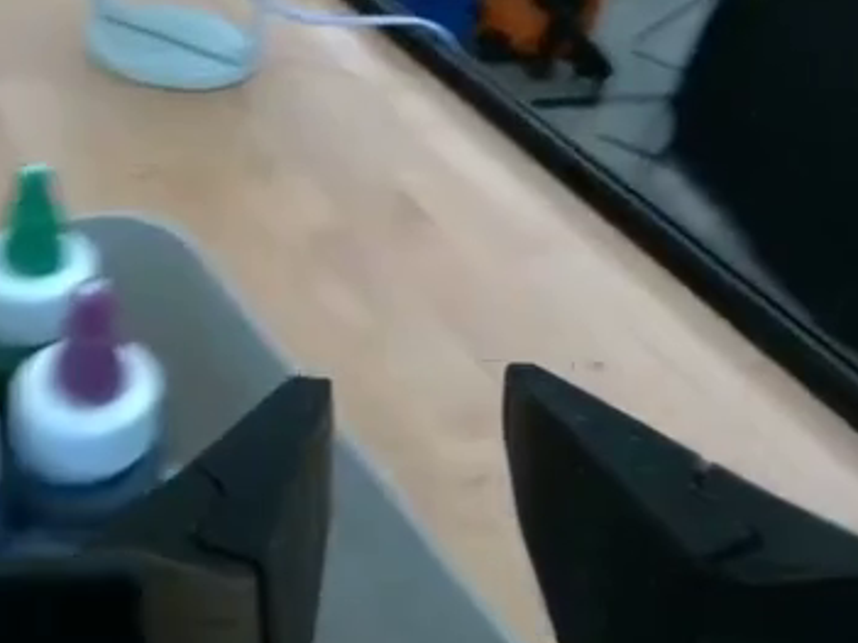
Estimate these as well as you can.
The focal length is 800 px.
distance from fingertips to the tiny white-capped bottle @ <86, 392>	3.0 inches
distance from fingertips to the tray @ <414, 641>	3.5 inches
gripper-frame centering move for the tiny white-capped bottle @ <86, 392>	2.4 inches to the left, then 0.9 inches down
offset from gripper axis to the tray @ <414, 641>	0.2 inches to the right, then 3.2 inches down
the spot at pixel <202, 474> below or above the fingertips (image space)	below
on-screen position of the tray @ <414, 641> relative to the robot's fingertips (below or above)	below
